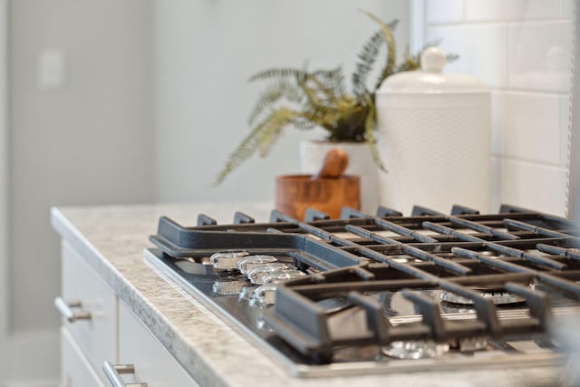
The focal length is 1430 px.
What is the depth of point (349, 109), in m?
2.368
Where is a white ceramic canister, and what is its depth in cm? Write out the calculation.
Pixel: (435, 138)
Edge pixels: (428, 49), (440, 210)
Size in the image = √((440 - 428)² + (210 - 49)²) = 161 px
Actual size ≈ 25.4 cm
Distance = focal length × actual size / size in the image = 1430 × 25.4 / 161 = 225.6 cm
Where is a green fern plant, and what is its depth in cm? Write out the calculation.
Pixel: (321, 101)
Edge pixels: (216, 181), (417, 54)
Size in the image = √((417 - 216)² + (181 - 54)²) = 238 px
Actual size ≈ 40.2 cm
Distance = focal length × actual size / size in the image = 1430 × 40.2 / 238 = 241.5 cm
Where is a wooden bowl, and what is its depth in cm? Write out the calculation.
Pixel: (316, 194)
Edge pixels: (275, 195), (360, 193)
Size in the image = √((360 - 275)² + (195 - 193)²) = 85 px
Actual size ≈ 13.3 cm
Distance = focal length × actual size / size in the image = 1430 × 13.3 / 85 = 223.8 cm
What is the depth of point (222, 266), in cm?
174.1
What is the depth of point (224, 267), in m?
1.744
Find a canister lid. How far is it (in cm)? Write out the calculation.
Pixel: (431, 78)
Edge pixels: (384, 80), (478, 80)
Size in the image = 478 - 384 = 94 px
Actual size ≈ 14.8 cm
Distance = focal length × actual size / size in the image = 1430 × 14.8 / 94 = 225.1 cm
